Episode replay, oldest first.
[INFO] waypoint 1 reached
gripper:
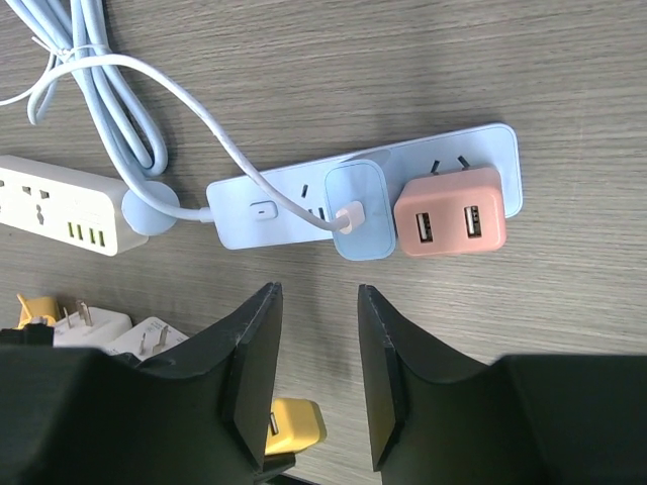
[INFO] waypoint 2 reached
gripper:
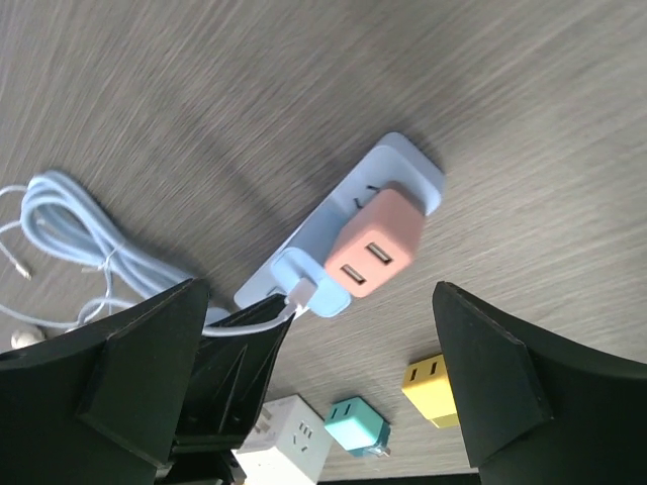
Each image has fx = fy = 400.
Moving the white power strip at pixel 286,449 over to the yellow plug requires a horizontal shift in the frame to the right.
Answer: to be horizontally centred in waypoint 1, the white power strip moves right.
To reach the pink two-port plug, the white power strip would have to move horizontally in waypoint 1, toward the right.
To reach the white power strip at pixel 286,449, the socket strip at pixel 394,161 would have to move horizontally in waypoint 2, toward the left.
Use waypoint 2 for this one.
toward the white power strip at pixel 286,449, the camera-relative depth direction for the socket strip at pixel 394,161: farther
